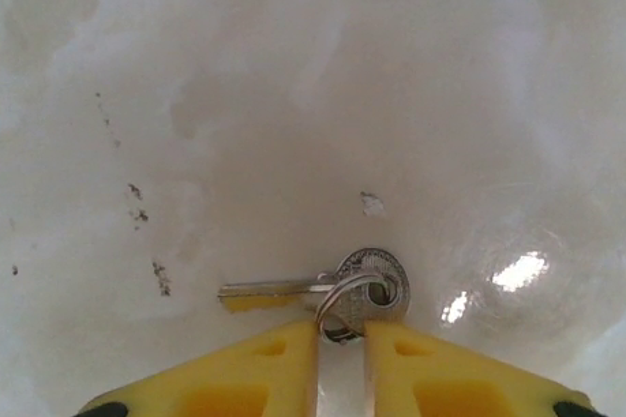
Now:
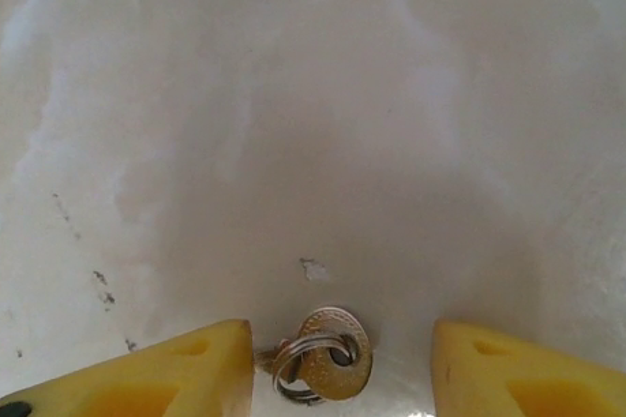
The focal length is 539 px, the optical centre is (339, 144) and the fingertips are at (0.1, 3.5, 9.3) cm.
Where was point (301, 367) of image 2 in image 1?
[339, 304]
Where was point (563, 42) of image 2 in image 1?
out of view
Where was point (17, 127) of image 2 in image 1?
[63, 11]
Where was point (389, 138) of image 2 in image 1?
[466, 86]
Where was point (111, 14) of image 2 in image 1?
out of view
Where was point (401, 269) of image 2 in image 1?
[455, 212]
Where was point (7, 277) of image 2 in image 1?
[16, 180]
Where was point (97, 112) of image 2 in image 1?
[167, 11]
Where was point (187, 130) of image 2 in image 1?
[267, 47]
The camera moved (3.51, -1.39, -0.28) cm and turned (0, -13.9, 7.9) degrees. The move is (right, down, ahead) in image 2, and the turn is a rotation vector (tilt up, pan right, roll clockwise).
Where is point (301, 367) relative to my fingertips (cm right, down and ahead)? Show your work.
Same point in image 1: (339, 304)
Lens distortion: small
With the camera's turn undone = (339, 304) rotated by (0, 13.9, -7.9) degrees = (495, 299)
Disparity in x = 495 - 301 = 194 px
Pixels from centre = 495 - 339 = 156 px
Depth = (focal length * move right - pixels from centre * move ahead) / disparity = (539 * 3.51 - 156 * (-0.28)) / 194 = (1891.89 - (-43.68)) / 194 = 1935.57 / 194 = 10.0 cm
Right of the camera = (x - centre x) * depth / focal length = (301 - 339) * 10.0 / 539 = -0.7 cm
Down from the camera = (y - centre y) * depth / focal length = (367 - 144) * 10.0 / 539 = 4.1 cm
From the fingertips = (right, down, depth) - fingertips = (-0.7, 4.1, 10.0) - (0.1, 3.5, 9.3) = (-0.8, 0.6, 0.7) cm
If I closed now, would that point be between the fingertips? yes
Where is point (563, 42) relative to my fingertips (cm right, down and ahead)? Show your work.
Same point in image 1: out of view, so can't triangulate
Depth by eye: about 8.5 cm
Right of the camera = (x - centre x) * depth / focal length = (563 - 339) * 8.5 / 539 = 3.5 cm
Down from the camera = (y - centre y) * depth / focal length = (42 - 144) * 8.5 / 539 = -1.6 cm
From the fingertips = (right, down, depth) - fingertips = (3.5, -1.6, 8.5) - (0.1, 3.5, 9.3) = (3.4, -5.1, -0.8) cm
If I closed now, would that point be between the fingertips? no
